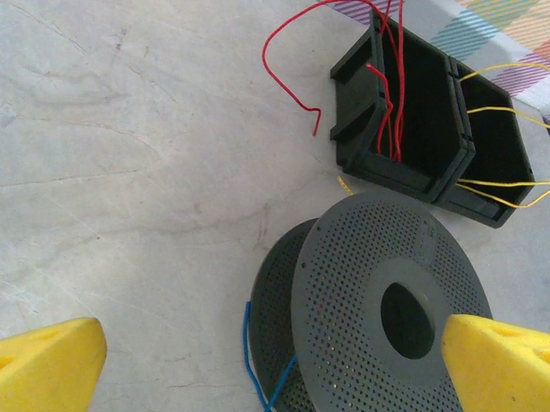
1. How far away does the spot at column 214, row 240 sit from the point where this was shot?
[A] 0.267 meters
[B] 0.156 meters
A
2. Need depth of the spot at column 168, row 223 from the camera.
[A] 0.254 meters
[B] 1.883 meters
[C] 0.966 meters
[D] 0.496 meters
A
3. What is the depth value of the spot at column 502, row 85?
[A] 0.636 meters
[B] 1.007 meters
A
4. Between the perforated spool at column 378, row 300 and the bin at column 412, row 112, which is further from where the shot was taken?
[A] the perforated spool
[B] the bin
B
